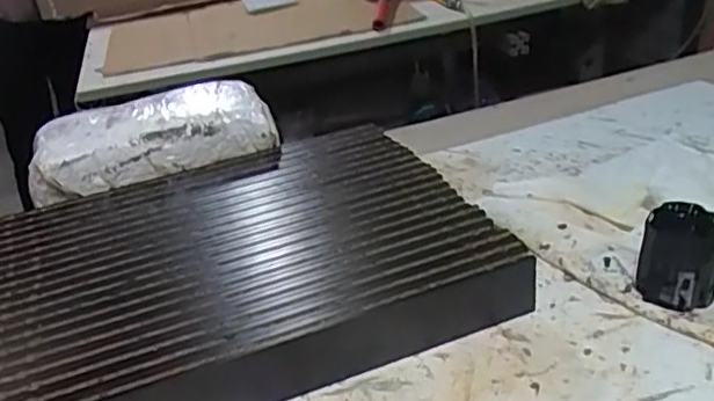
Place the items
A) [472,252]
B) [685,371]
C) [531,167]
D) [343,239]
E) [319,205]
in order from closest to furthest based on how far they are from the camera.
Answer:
[685,371] < [472,252] < [343,239] < [319,205] < [531,167]

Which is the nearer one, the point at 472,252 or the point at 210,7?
the point at 472,252

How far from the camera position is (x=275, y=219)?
63.6 centimetres

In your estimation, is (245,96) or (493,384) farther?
(245,96)

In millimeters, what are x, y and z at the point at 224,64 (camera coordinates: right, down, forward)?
(-284, -291, 1480)

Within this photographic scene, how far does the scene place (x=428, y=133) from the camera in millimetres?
892

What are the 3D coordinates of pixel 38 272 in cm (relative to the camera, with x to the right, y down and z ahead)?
(-27.0, 6.1, 58.6)

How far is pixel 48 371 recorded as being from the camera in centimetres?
46.7

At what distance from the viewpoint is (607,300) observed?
1.763 feet

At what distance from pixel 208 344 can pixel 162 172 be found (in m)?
0.30

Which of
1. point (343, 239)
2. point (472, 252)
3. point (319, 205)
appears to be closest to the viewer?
point (472, 252)

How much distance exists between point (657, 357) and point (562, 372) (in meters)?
0.07

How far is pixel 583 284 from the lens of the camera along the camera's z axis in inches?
22.02

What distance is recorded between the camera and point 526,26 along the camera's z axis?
1.62 m

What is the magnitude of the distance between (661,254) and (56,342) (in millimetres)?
446

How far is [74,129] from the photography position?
74.1 centimetres

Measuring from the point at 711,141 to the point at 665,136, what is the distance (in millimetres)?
47

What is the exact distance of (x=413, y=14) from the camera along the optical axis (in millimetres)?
1735

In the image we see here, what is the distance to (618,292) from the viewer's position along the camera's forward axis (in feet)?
1.77

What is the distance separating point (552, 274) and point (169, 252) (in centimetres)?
32.8

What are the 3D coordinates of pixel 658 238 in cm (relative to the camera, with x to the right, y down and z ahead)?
(21.9, 2.7, 50.1)

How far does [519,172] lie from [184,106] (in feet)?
1.24

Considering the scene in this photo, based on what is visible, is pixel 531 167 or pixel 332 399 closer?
pixel 332 399
